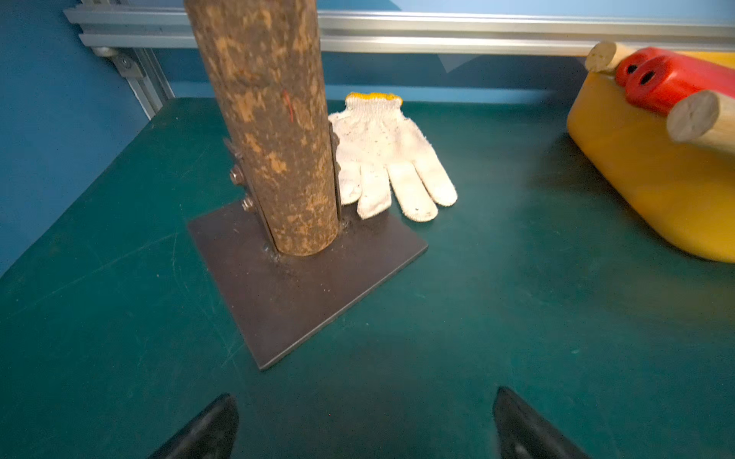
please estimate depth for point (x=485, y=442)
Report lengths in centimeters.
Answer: 12.6 centimeters
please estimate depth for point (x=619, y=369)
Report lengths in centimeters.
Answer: 15.0 centimeters
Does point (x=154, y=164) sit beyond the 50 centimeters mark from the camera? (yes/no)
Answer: no
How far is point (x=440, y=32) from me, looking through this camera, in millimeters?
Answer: 282 millimeters
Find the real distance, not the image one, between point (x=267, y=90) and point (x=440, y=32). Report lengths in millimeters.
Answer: 271 millimeters
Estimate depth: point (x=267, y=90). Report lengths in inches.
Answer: 4.1 inches
